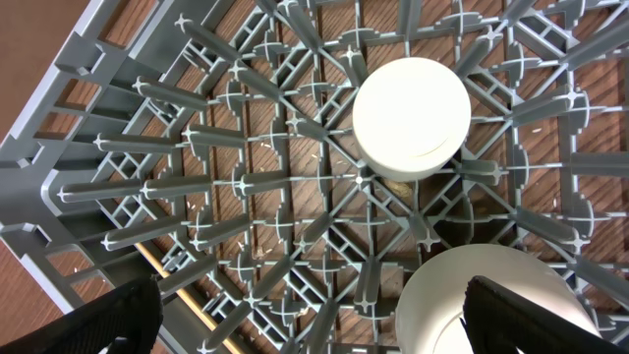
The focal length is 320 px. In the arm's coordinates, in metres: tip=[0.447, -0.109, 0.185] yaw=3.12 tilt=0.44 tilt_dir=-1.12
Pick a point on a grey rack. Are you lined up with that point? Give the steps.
Grey rack: at (62, 214)
Going straight down, the gripper lands at: (357, 208)
Gap right in the image: about -0.268 m
Gap up in the image: about -0.011 m
Image right, in the arm's axes = (cos(yaw), sin(yaw)) = (cos(3.12), sin(3.12)) = (-1.000, 0.022)
Image up, in the arm's axes = (-sin(yaw), cos(yaw)) = (-0.022, -1.000)
Move = gap right * image right + gap up * image up = -0.268 * (-1.000, 0.022) + (-0.011) * (-0.022, -1.000) = (0.268, 0.005) m
New position = tip + move = (0.447, -0.109) + (0.268, 0.005) = (0.715, -0.104) m
Length of the move = sqrt(0.268^2 + 0.005^2) = 0.268 m
Lined up (within 0.02 m)? 0.268 >= 0.02, so no
